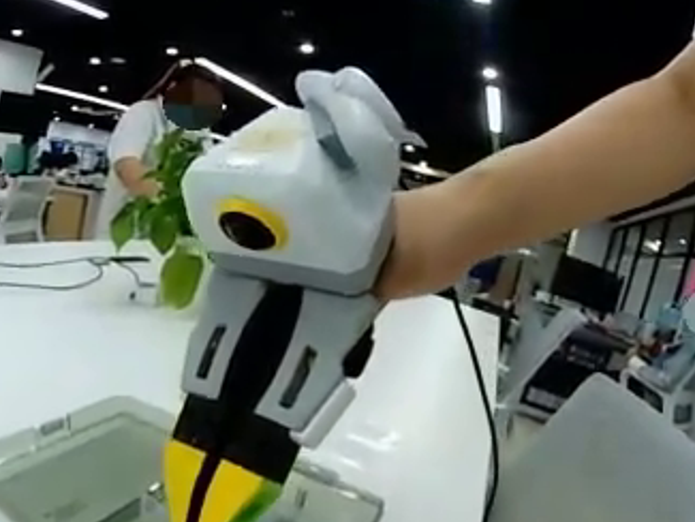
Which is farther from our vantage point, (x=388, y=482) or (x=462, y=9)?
(x=462, y=9)

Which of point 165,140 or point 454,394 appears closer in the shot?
point 454,394

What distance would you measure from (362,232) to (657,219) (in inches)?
239.82

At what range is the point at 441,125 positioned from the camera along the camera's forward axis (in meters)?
5.241

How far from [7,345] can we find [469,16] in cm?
386.4

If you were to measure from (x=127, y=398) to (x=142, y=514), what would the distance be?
0.151 metres

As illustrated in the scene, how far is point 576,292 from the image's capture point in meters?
3.044

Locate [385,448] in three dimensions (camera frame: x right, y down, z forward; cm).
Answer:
(4.1, 18.8, 42.8)

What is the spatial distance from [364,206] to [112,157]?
162.4 centimetres

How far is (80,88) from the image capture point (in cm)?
484.0

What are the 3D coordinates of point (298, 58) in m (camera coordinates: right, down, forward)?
(-0.493, -2.248, 4.589)

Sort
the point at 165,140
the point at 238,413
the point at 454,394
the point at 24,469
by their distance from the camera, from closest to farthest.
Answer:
1. the point at 238,413
2. the point at 24,469
3. the point at 454,394
4. the point at 165,140

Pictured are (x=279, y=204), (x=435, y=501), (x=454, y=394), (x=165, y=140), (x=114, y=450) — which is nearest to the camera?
(x=279, y=204)

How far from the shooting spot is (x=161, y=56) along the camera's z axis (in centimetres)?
471.0

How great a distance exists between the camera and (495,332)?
1.357 meters

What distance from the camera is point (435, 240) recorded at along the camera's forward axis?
0.220m

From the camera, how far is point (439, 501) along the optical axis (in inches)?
13.75

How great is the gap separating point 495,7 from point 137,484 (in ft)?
12.513

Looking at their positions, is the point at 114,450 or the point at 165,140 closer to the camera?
the point at 114,450

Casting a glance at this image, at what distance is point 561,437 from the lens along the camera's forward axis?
14.22 inches

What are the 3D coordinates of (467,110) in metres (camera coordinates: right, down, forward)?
(1.338, -1.746, 4.791)

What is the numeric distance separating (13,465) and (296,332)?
0.213 m

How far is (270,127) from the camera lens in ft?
0.533
